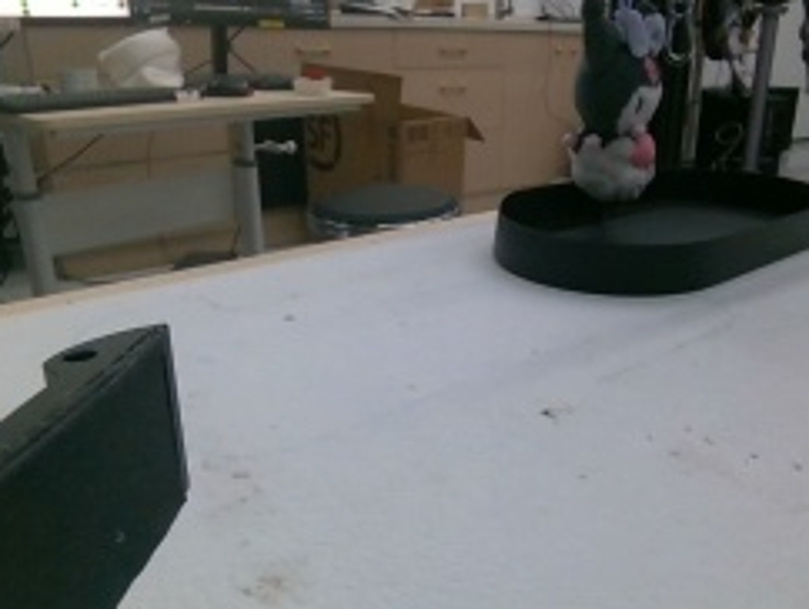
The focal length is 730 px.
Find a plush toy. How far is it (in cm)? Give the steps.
Position in the image: (623, 35)
Edges: (577, 89), (661, 97)
Span in the image = √((661 - 577)² + (97 - 89)²) = 84 px
Physical span ≈ 5.7 cm
Distance = focal length · physical span / span in the image = 730 · 5.7 / 84 = 49.5 cm
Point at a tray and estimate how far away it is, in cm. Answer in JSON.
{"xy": [663, 249], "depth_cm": 40.0}
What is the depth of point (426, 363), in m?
0.327
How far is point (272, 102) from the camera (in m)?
1.604
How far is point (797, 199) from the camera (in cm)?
57.6
